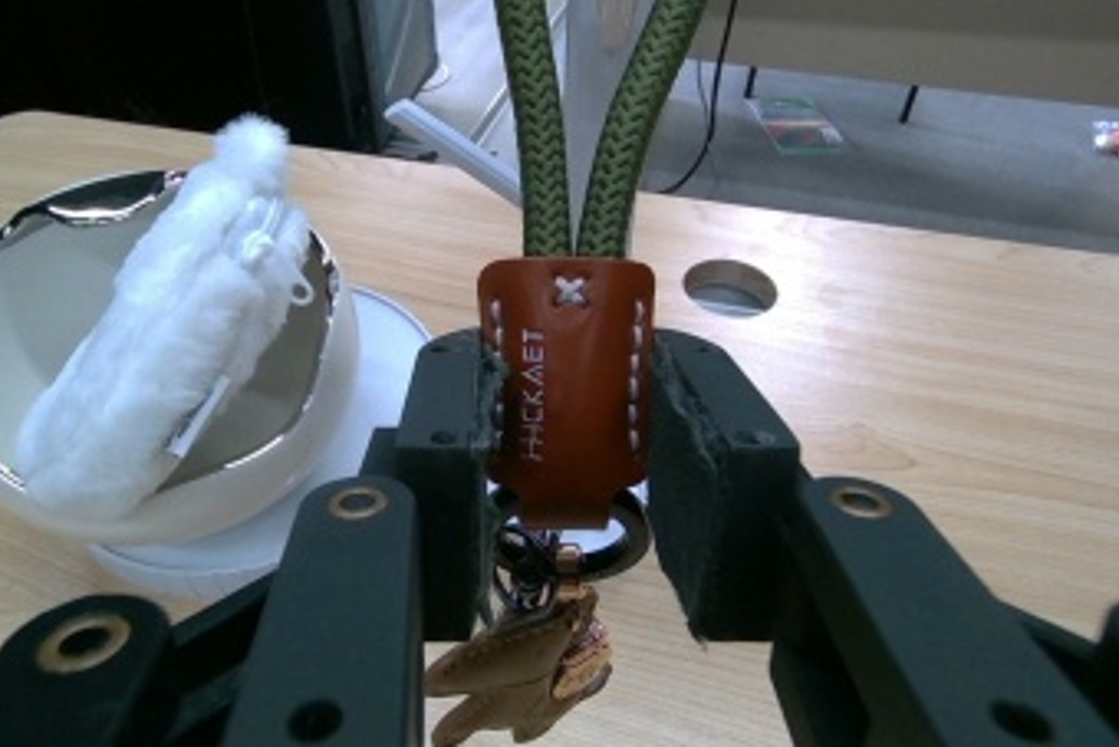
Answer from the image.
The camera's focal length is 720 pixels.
> The white fluffy charm: how wide?
a. 4.2 cm b. 7.0 cm c. 19.1 cm d. 11.6 cm
a
> Give the true size of the white fluffy charm along its longest axis.
a. 11.0 cm b. 20.0 cm
a
